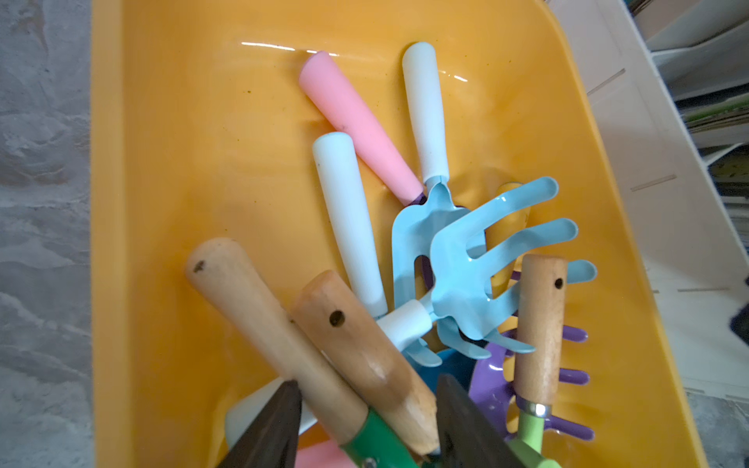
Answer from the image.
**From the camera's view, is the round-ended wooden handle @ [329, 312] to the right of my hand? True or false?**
False

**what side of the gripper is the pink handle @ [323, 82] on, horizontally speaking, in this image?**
Left

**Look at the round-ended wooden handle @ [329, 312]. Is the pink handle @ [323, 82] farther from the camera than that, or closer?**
Farther

